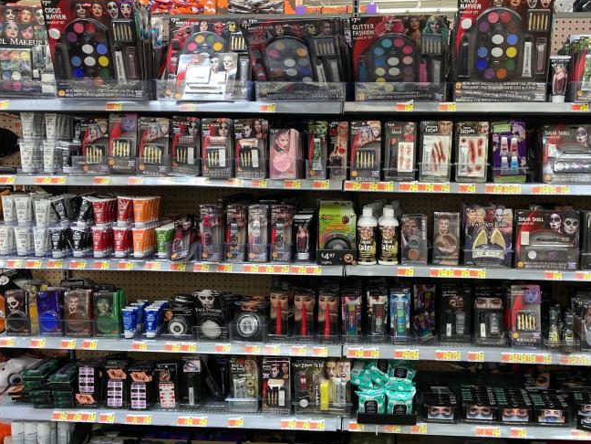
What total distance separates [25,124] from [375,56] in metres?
1.76

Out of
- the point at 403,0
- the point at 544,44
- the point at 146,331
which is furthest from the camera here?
the point at 403,0

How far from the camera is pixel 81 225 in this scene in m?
3.01

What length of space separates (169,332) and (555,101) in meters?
2.15

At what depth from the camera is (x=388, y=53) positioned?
2620 mm

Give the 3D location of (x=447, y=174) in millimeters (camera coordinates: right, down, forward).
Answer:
(704, -217, 2665)

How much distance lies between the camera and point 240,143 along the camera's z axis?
111 inches

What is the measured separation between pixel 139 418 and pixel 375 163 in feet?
5.63

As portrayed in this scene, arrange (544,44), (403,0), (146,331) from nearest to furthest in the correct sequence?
(544,44)
(146,331)
(403,0)

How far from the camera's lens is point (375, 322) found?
9.20 feet

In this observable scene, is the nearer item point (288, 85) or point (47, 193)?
point (288, 85)

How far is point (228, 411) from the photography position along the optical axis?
115 inches

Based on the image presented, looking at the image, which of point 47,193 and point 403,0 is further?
point 403,0

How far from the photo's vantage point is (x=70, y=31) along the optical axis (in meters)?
2.83

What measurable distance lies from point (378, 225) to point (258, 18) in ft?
4.33

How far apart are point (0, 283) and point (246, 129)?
5.70ft

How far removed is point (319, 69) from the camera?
8.86 feet

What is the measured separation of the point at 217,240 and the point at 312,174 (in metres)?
0.57

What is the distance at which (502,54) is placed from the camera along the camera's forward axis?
8.33 ft

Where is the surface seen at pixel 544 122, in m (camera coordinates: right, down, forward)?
(1.28, -0.51, 2.93)

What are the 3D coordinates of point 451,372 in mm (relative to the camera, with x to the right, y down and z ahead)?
(899, 867, 3278)

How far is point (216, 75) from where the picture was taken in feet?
9.20
